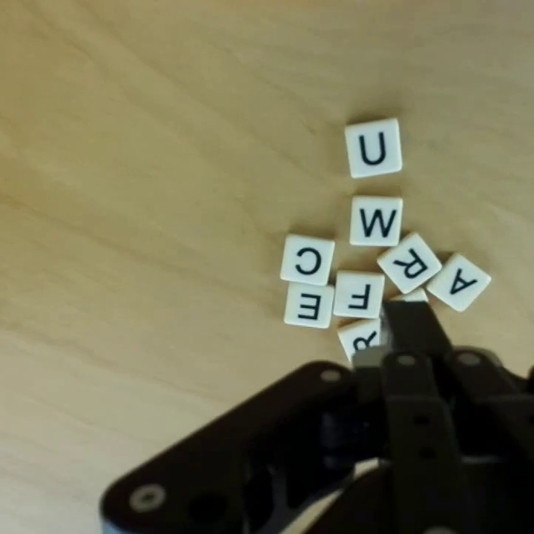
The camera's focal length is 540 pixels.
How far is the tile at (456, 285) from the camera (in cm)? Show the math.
Physical size ≈ 1.9 cm
Edges: (443, 301), (475, 264)
Apparent size = √((475 - 443)² + (301 - 264)²) = 49 px
Depth = focal length · physical size / apparent size = 540 · 1.9 / 49 = 20.9 cm
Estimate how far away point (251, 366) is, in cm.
23.1
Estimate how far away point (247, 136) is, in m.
0.194
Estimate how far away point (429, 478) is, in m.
0.082
